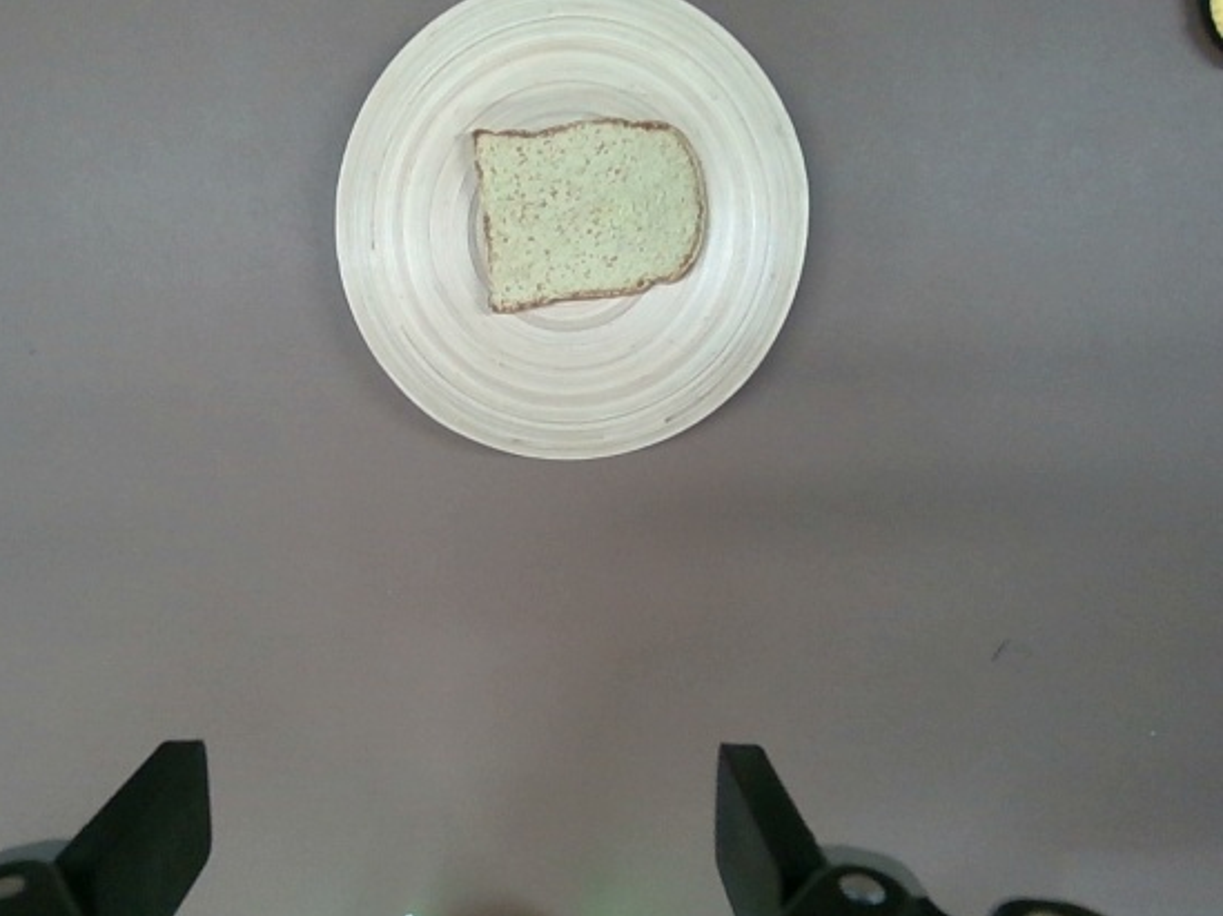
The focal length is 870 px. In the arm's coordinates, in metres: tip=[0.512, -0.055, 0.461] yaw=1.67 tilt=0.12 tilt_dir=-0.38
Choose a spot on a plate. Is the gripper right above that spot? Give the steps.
Plate: at (591, 379)
Where the gripper would land: (538, 434)
Offset right in the image ≈ 0.037 m
Offset up in the image ≈ 0.036 m
Image right, in the arm's axes = (cos(yaw), sin(yaw)) = (cos(1.67), sin(1.67)) = (-0.099, 0.995)
Image up, in the arm's axes = (-sin(yaw), cos(yaw)) = (-0.995, -0.099)
Move = offset right · image right + offset up · image up = 0.037 · (-0.099, 0.995) + 0.036 · (-0.995, -0.099) = (-0.039, 0.033) m
Target = tip + move = (0.512, -0.055) + (-0.039, 0.033) = (0.473, -0.022) m
Distance to move = √((-0.039)² + 0.033²) = 0.051 m
Lined up (within 0.02 m)? 0.051 ≥ 0.02, so no
